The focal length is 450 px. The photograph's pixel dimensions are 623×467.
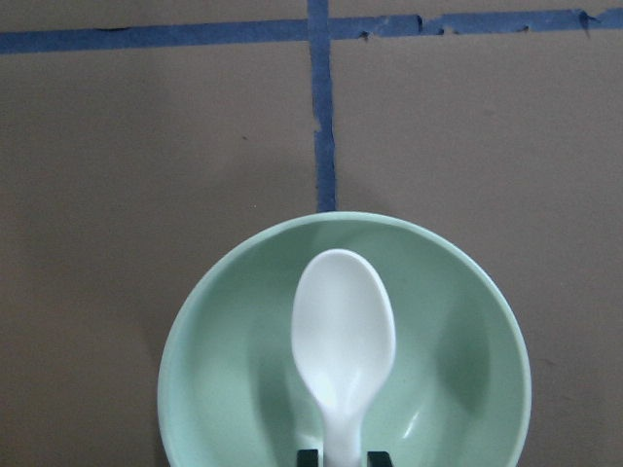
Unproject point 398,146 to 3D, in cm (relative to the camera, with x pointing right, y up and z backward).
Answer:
(4.1, 4.2, -21.3)

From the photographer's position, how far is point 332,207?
0.702 ft

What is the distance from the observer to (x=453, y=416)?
0.193 metres

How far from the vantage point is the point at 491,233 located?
0.216 metres

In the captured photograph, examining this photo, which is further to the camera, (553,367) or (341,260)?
(553,367)

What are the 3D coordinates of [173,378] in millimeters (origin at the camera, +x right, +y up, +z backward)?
(-50, -51, -162)

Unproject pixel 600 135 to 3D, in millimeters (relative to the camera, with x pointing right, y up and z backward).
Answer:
(137, 48, -215)

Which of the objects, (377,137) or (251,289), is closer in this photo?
(251,289)

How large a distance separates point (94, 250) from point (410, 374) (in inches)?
6.17

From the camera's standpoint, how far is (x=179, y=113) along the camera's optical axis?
21.0 centimetres

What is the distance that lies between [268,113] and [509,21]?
0.121 meters

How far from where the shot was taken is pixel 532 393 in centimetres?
22.0

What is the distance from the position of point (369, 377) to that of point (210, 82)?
0.148 m

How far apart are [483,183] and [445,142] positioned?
27 mm

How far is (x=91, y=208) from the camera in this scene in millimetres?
211

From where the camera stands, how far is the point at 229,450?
0.183m

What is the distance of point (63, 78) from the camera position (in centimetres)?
20.9

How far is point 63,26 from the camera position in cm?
20.8

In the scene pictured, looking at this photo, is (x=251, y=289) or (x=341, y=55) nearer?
(x=251, y=289)

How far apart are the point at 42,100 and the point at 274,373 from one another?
0.540 ft

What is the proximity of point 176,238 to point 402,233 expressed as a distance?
106 millimetres
